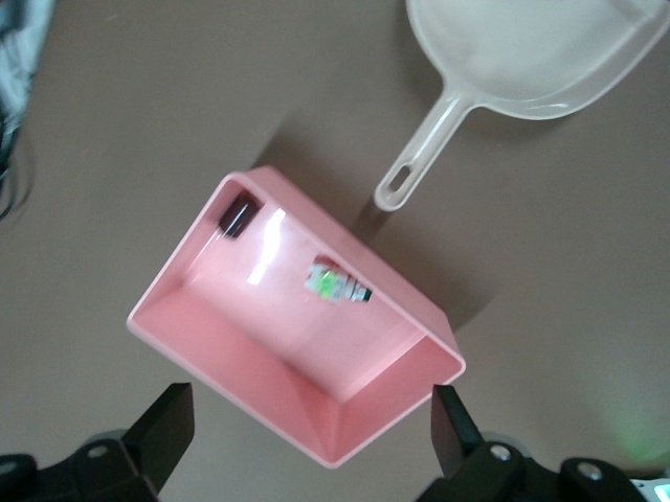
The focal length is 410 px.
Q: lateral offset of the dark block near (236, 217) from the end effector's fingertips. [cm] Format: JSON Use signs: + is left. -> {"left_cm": 11.2}
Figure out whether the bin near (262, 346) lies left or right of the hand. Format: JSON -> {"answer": "left"}
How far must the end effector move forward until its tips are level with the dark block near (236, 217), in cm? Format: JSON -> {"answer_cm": 32.7}
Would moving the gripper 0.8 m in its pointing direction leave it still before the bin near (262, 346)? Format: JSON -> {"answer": false}
